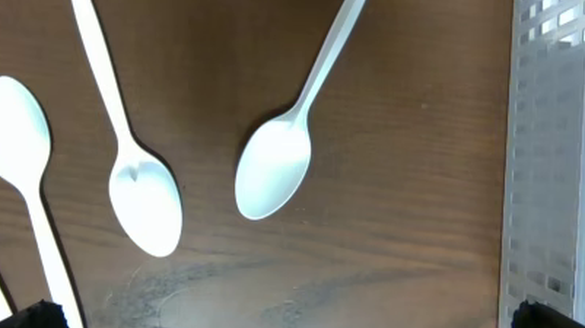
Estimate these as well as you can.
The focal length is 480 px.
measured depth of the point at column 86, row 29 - 0.271 m
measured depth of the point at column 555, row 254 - 0.235 m
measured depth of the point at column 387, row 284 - 0.289 m
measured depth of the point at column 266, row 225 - 0.281 m
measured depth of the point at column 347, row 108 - 0.286 m
